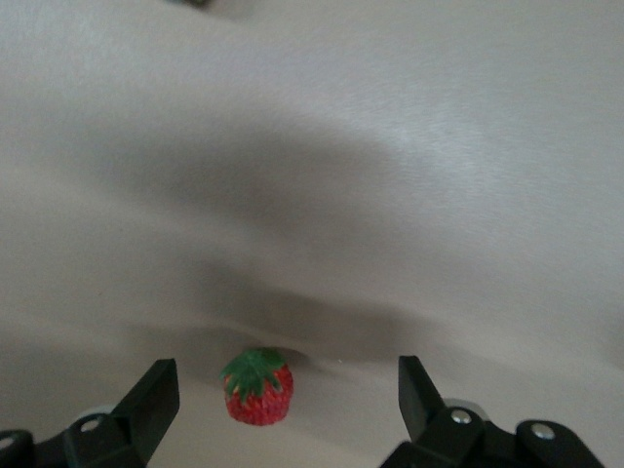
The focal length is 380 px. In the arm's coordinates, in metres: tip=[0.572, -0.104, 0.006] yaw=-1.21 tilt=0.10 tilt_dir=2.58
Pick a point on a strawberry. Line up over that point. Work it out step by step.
Strawberry: at (256, 377)
Where the gripper would land: (290, 368)
Gap right in the image ~ -0.013 m
Gap up in the image ~ 0.000 m
Image right, in the arm's axes = (cos(yaw), sin(yaw)) = (cos(-1.21), sin(-1.21)) = (0.353, -0.936)
Image up, in the arm's axes = (-sin(yaw), cos(yaw)) = (0.936, 0.353)
Move = gap right * image right + gap up * image up = -0.013 * (0.353, -0.936) + 0.000 * (0.936, 0.353) = (-0.005, 0.012) m
New position = tip + move = (0.572, -0.104) + (-0.005, 0.012) = (0.567, -0.092) m
Length of the move = sqrt((-0.005)**2 + 0.012**2) = 0.013 m
Lined up already (within 0.02 m)? 0.013 < 0.02, so yes
